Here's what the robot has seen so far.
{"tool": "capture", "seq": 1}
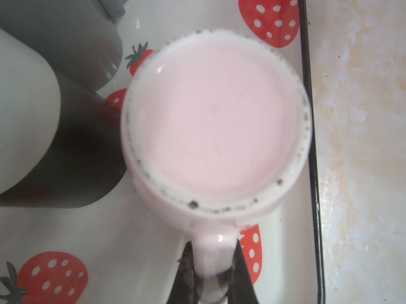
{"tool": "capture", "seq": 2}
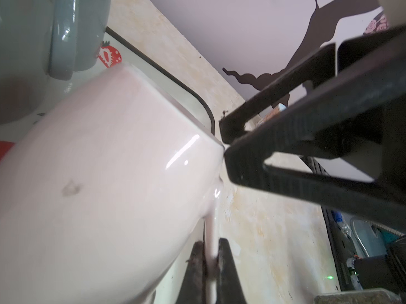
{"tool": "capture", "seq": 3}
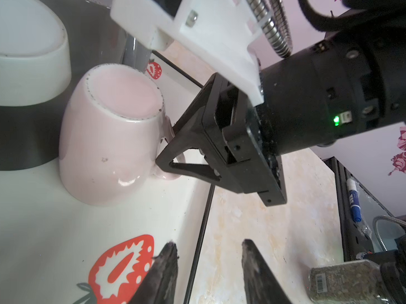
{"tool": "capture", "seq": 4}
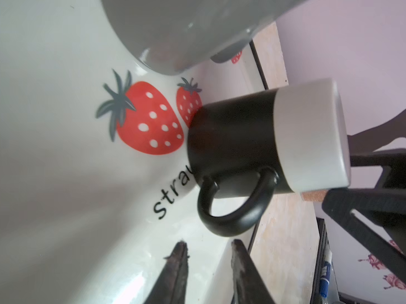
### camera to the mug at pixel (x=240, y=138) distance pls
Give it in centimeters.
About 12.6 cm

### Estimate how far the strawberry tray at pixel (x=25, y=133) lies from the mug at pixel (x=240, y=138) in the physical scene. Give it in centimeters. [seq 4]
About 11.1 cm

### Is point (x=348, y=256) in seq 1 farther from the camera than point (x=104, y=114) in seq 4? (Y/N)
Y

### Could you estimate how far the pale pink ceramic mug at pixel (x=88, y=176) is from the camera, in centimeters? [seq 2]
About 5.2 cm

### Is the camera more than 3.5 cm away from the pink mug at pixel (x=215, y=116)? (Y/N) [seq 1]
Y

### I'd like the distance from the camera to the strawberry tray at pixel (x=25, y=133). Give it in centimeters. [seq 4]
About 8.1 cm

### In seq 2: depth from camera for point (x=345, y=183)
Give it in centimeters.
About 7.0 cm

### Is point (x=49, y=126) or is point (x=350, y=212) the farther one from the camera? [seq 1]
Point (x=350, y=212)

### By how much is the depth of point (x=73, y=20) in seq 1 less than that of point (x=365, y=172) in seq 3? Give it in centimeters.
43.3 cm

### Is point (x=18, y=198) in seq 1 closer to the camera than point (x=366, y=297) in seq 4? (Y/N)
Y

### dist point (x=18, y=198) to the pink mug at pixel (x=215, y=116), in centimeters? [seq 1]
About 11.1 cm

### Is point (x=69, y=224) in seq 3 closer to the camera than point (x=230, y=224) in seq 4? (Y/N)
N

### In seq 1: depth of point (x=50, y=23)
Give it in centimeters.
About 10.7 cm

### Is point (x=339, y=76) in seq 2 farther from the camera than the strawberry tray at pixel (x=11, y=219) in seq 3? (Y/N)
N

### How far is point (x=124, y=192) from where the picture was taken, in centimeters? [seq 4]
About 11.1 cm

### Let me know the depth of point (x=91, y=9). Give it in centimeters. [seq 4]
About 10.4 cm

